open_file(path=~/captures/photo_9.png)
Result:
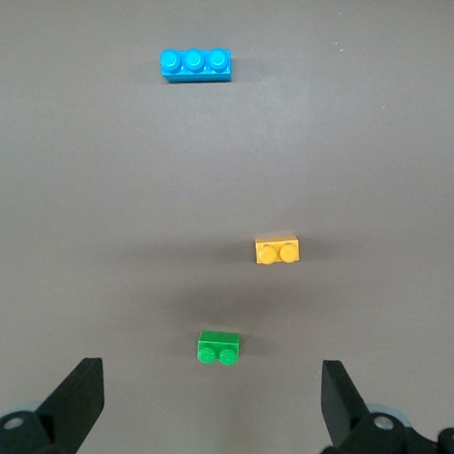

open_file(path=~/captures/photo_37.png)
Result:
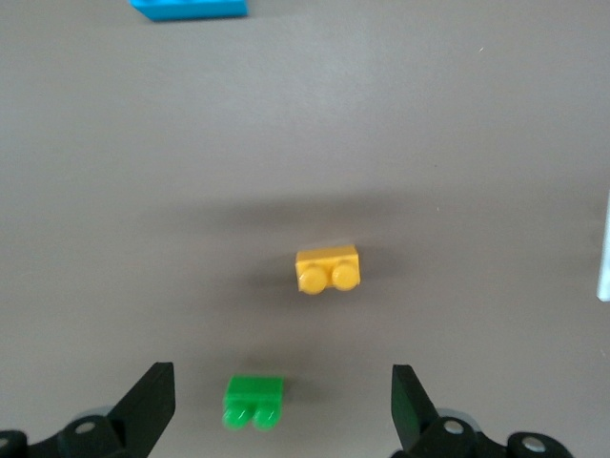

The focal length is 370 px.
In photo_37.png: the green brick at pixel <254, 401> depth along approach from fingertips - 23.2 centimeters
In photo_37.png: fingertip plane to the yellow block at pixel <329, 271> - 20.7 centimeters
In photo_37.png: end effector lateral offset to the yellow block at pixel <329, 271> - 3.1 centimeters right
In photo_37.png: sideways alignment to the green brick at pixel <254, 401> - 4.9 centimeters left
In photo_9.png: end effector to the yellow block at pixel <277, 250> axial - 37.8 centimeters
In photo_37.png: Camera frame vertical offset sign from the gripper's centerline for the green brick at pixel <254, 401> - down
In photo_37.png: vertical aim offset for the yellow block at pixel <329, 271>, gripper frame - 0.6 centimeters up
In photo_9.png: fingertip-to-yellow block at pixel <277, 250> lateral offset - 6.7 centimeters right
